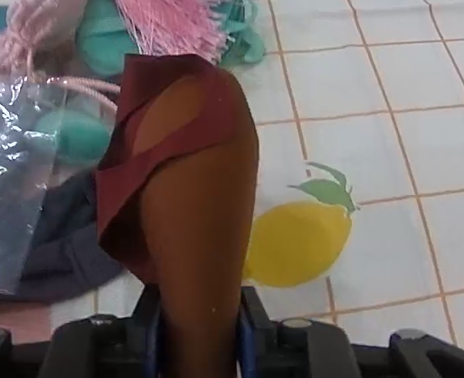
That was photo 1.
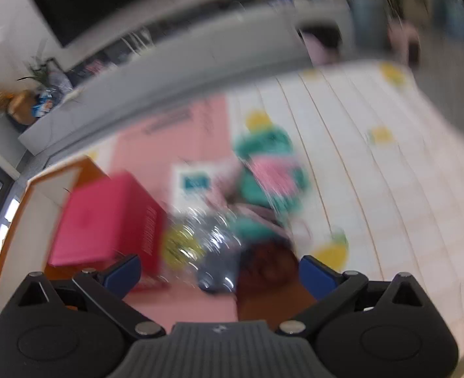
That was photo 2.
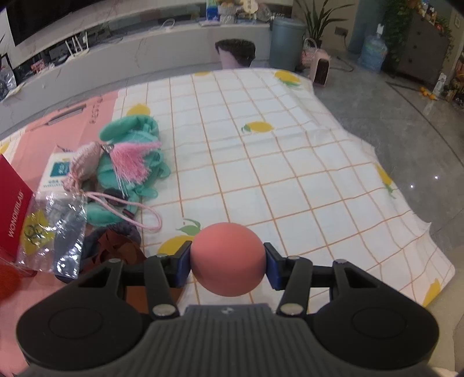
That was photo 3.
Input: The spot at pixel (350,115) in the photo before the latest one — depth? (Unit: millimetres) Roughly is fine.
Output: Depth: 388 mm.
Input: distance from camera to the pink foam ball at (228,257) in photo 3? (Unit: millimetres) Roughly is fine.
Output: 116 mm or so.
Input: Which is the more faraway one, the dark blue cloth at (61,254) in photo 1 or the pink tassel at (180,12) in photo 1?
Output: The farther one is the pink tassel.
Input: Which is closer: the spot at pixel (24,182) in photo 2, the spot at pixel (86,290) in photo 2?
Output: The spot at pixel (86,290) in photo 2 is closer.
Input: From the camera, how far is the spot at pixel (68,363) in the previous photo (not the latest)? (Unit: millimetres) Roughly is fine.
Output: Somewhere near 37 mm.
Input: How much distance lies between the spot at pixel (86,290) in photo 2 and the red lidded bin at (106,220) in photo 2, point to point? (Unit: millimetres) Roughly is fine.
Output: It's about 194 mm.
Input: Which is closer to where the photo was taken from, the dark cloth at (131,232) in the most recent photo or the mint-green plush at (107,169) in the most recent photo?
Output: The closer one is the dark cloth.
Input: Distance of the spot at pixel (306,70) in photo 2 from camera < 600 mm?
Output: no
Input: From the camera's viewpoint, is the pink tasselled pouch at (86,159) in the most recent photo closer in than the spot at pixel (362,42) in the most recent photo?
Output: yes
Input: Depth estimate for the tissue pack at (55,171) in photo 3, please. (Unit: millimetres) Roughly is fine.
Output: 238 mm, roughly.
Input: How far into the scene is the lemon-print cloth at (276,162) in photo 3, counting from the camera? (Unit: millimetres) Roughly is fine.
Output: That's 291 mm.
